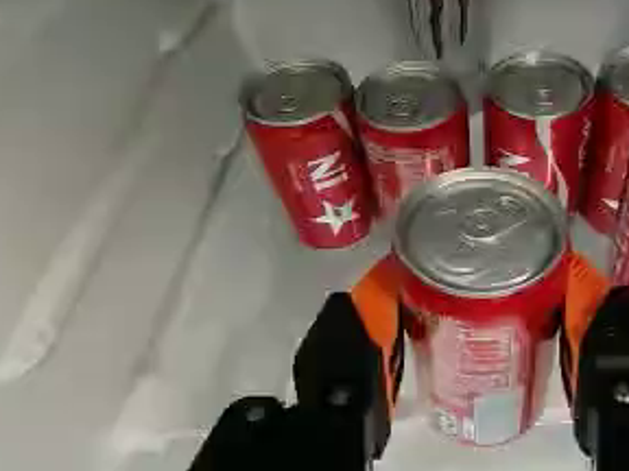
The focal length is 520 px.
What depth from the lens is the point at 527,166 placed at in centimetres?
24.4

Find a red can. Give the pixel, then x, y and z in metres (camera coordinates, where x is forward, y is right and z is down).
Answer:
(483,234), at (0.151, 0.050, 0.000)

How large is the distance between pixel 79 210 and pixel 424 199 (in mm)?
169

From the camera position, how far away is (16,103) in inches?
9.31

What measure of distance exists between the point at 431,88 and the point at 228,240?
0.18 metres

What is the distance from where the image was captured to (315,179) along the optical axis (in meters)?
0.28

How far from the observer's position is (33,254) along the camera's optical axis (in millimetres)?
246

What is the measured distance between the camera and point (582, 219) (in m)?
0.27

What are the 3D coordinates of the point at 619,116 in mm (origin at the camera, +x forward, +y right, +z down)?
(220, 143, -57)

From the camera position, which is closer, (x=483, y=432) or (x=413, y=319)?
(x=413, y=319)

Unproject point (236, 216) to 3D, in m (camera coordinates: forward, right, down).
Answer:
(0.377, -0.048, -0.014)

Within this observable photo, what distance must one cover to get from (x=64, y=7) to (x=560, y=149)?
23.0 cm

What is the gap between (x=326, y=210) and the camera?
0.955 feet

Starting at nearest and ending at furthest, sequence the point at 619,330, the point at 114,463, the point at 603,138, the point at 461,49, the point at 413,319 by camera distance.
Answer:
the point at 619,330
the point at 413,319
the point at 603,138
the point at 114,463
the point at 461,49

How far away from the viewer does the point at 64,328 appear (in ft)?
0.86

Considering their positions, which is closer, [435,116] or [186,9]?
[435,116]

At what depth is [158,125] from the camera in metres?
0.32

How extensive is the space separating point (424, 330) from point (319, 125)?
128 mm
